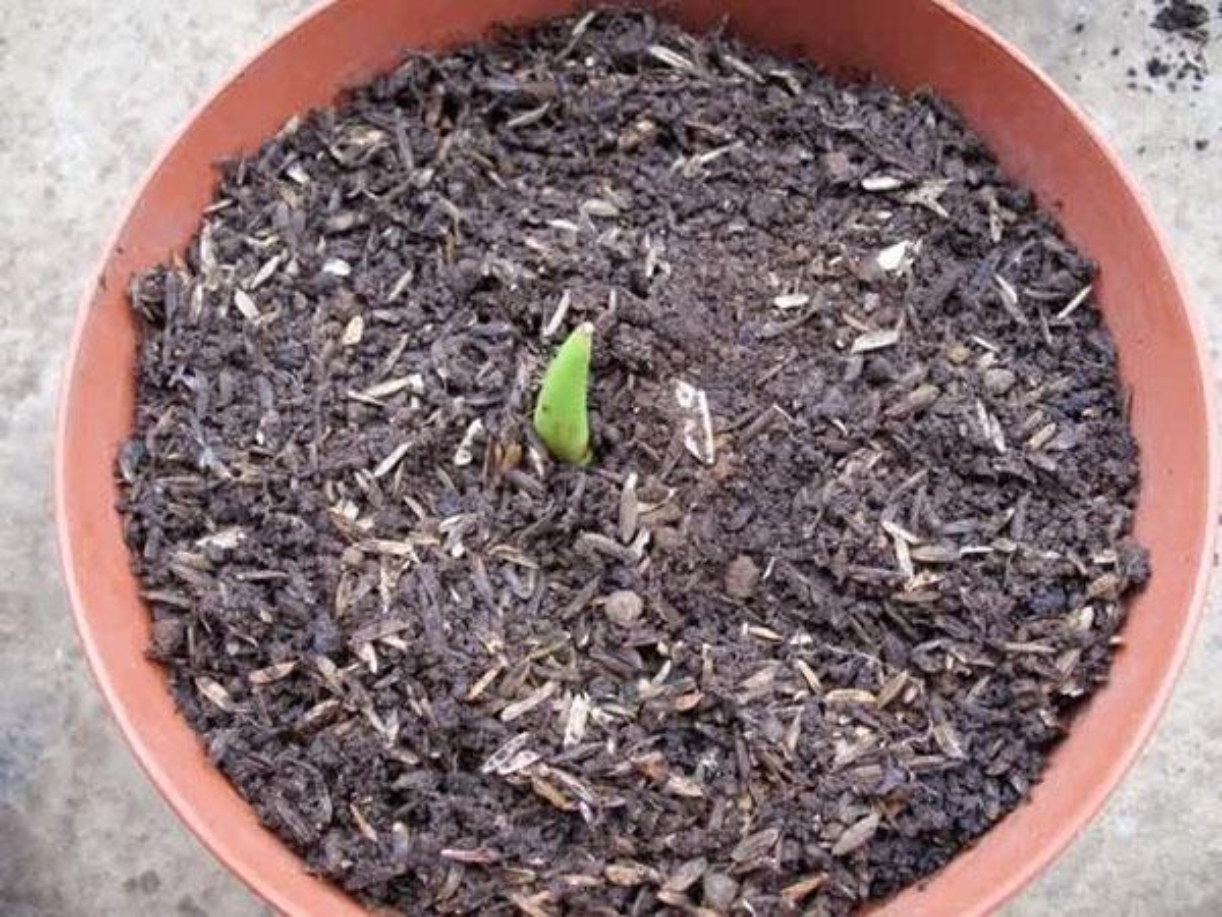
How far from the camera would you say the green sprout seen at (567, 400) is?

44.5 centimetres

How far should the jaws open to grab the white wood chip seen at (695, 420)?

0.5 centimetres

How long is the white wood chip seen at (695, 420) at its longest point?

1.5 centimetres

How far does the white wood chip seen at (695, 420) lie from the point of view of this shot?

46.5 centimetres

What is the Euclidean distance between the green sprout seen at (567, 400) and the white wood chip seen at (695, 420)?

3.0 centimetres

